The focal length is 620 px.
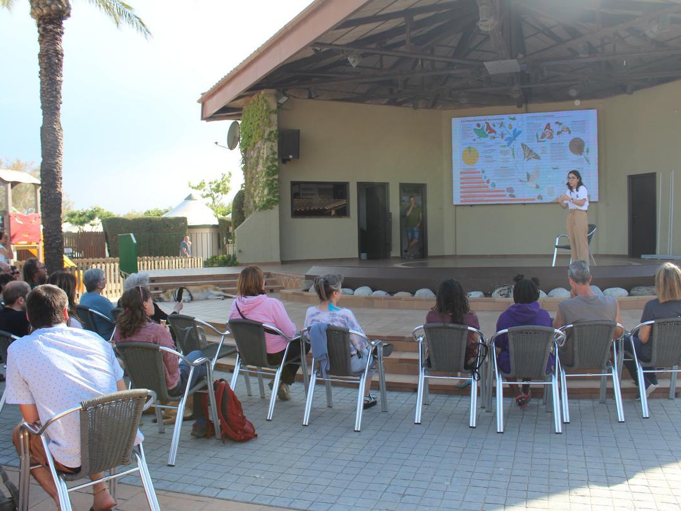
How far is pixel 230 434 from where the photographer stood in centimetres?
412

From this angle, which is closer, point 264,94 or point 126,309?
point 126,309

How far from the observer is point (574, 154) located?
1363cm

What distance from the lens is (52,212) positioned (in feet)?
34.2

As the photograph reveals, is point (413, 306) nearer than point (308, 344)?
No

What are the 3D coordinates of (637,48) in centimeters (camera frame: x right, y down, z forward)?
(588, -410, 1213)

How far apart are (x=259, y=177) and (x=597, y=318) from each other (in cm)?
1031

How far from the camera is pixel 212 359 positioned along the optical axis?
16.3 feet

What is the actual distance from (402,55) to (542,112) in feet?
16.4

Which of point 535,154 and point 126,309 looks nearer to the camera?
point 126,309

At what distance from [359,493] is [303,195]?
11240 millimetres

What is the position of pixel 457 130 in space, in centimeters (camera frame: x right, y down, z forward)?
(266, -284, 1404)

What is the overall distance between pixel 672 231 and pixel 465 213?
14.7 feet

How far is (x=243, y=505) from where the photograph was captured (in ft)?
10.3

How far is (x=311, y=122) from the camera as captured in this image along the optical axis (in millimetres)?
13988

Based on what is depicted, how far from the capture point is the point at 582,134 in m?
13.6

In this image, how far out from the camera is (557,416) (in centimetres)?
410

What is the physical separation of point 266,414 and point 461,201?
1056cm

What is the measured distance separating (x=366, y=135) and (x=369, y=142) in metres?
0.19

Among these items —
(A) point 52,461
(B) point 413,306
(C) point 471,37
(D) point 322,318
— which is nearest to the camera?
(A) point 52,461

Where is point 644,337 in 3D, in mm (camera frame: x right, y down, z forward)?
(2213, 596, 4459)

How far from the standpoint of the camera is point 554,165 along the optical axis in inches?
539

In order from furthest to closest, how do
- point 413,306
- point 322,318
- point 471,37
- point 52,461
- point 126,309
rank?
1. point 471,37
2. point 413,306
3. point 322,318
4. point 126,309
5. point 52,461
